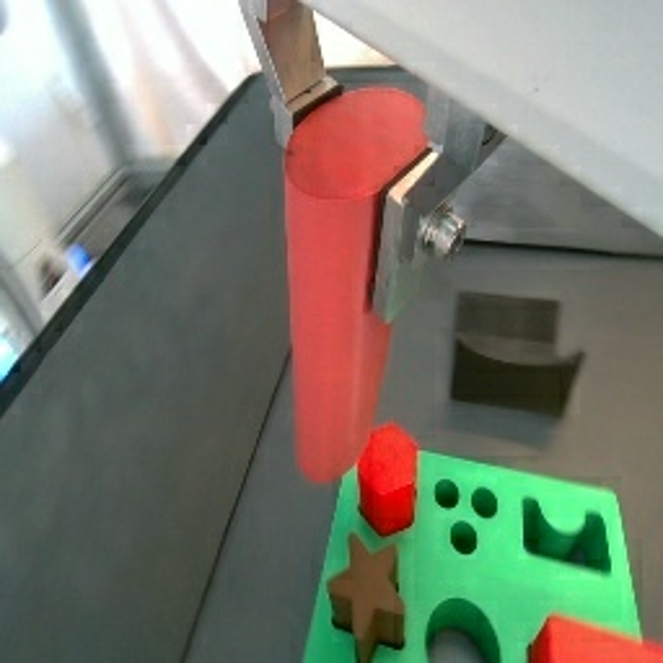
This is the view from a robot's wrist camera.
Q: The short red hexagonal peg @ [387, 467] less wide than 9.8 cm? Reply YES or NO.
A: YES
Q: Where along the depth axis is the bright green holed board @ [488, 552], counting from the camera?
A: 32.5 cm
